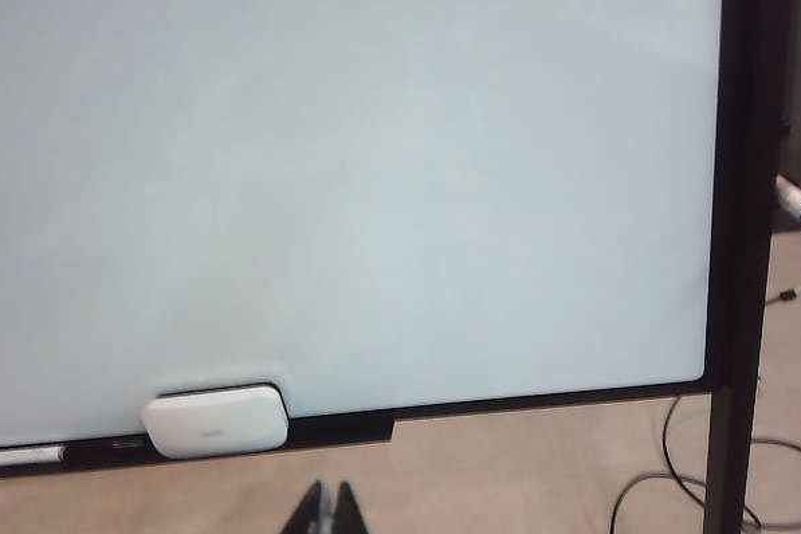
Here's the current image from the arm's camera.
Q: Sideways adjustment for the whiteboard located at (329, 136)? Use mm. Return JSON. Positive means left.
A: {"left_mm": 43}
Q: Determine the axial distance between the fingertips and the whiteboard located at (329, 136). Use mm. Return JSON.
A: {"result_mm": 368}
